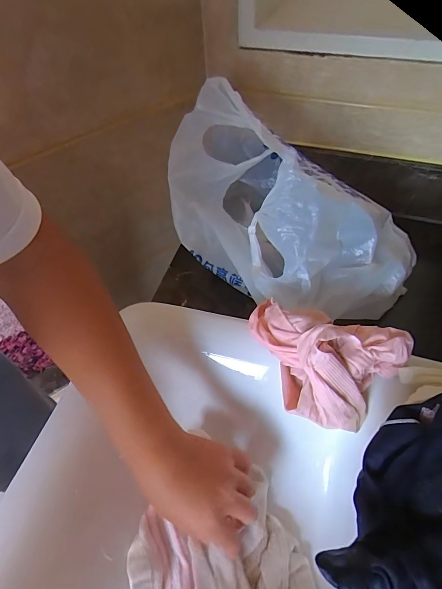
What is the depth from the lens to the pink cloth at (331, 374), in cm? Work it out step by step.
Opposite edges: (248, 322), (410, 357)
Actual size across the line of sight ≈ 15.6 cm
Apparent size = √((410 − 248)² + (357 − 322)²) = 166 px
Focal length ≈ 340 px
Depth = focal length × actual size / apparent size = 340 × 15.6 / 166 = 32.0 cm
